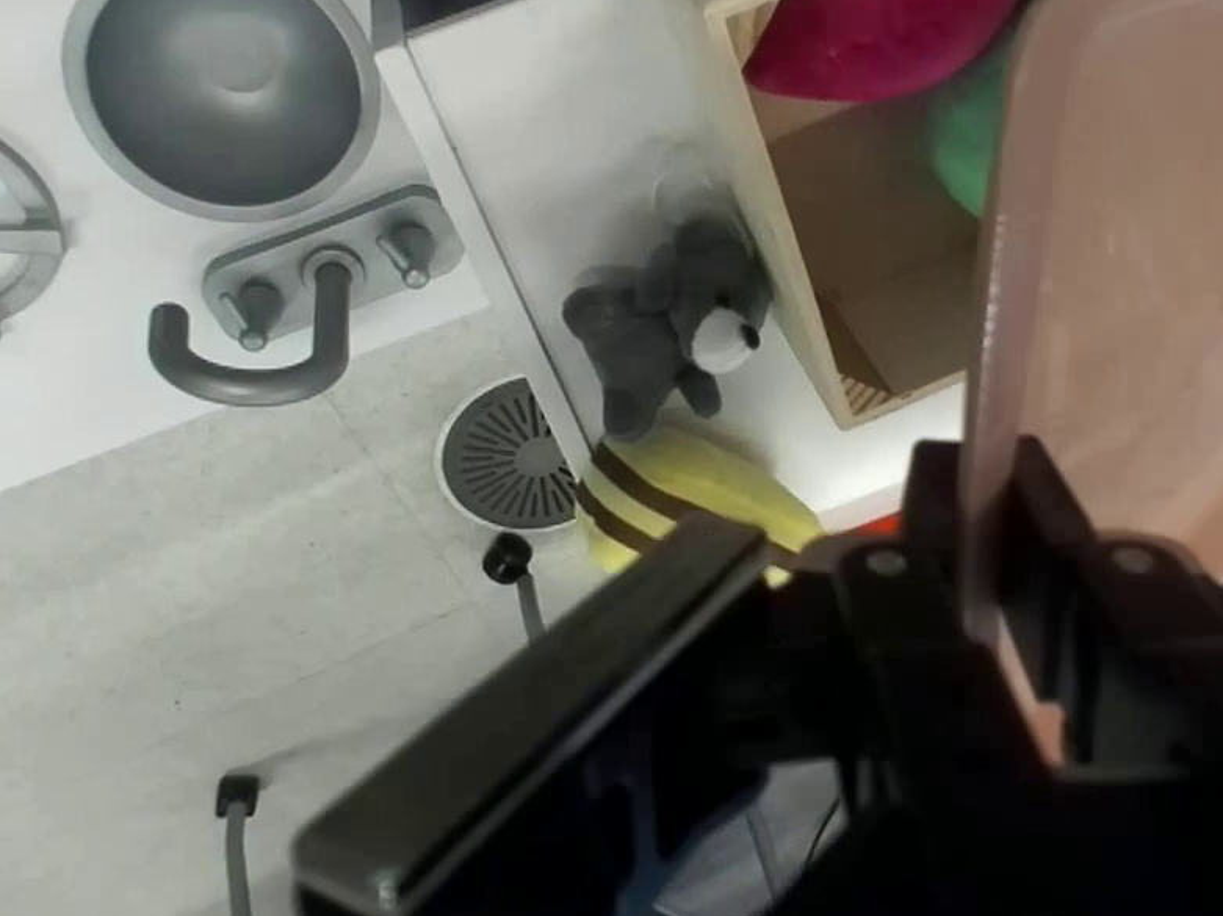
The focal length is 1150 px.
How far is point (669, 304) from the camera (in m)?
0.338
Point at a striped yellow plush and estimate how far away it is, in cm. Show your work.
Location: (655, 478)
Edges: (578, 495), (811, 511)
Apparent size = √((811 - 578)² + (511 - 495)²) = 234 px
True size ≈ 7.6 cm
Depth = focal length · true size / apparent size = 1150 · 7.6 / 234 = 37.4 cm
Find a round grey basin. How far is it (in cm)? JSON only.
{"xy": [223, 86], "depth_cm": 66.9}
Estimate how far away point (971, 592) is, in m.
0.125
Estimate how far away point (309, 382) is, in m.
0.590
